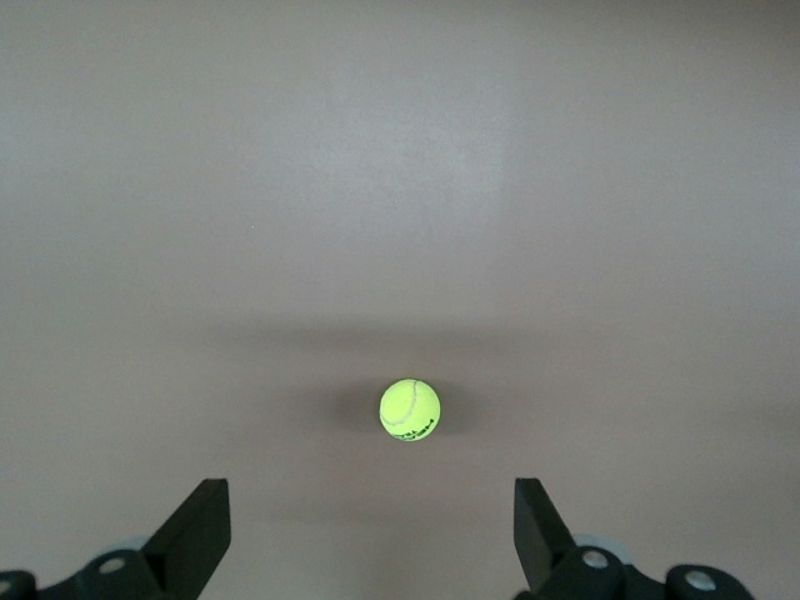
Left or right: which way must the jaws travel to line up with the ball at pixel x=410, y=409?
right
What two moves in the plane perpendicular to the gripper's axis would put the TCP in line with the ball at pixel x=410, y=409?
right 0.7 inches and down 3.4 inches
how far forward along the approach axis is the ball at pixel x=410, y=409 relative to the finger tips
about 14.6 inches
